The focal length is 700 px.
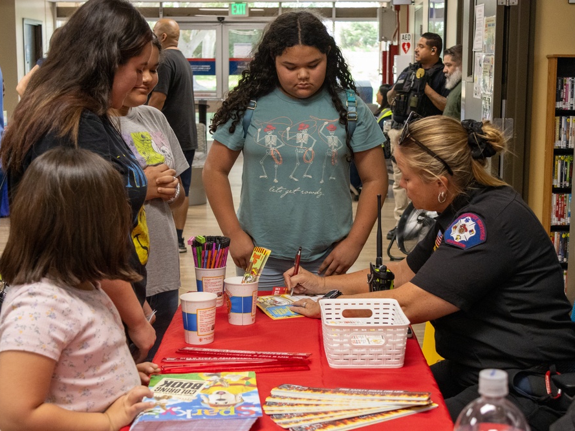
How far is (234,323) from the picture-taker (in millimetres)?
1853

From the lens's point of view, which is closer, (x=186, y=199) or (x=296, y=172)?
(x=296, y=172)

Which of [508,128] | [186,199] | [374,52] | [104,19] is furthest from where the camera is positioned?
[374,52]

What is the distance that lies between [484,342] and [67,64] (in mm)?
1201

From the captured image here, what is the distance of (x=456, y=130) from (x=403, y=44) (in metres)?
9.34

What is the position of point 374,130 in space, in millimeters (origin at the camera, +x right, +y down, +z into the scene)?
(296, -290, 2391)

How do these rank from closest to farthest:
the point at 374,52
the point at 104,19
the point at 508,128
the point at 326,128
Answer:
the point at 104,19, the point at 326,128, the point at 508,128, the point at 374,52

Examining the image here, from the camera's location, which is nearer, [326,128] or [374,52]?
[326,128]

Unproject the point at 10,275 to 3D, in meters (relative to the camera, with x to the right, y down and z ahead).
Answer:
(-0.49, 0.11, 1.24)

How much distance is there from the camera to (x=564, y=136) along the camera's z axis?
448 cm

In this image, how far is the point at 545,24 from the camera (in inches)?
174

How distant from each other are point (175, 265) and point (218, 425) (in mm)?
1094

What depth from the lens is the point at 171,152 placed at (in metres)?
2.32

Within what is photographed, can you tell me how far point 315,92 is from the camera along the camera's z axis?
93.3 inches

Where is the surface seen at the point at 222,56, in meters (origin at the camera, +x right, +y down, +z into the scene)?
(-1.35, -3.28, 14.37)

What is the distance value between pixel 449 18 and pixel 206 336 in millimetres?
7714

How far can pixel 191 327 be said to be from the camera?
1688 mm

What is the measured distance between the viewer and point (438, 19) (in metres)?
9.16

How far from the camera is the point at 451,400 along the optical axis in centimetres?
170

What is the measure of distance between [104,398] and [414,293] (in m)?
0.80

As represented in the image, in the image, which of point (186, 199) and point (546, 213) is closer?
point (546, 213)

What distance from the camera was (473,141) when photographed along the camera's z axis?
6.01 ft

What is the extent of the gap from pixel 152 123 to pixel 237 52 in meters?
12.5
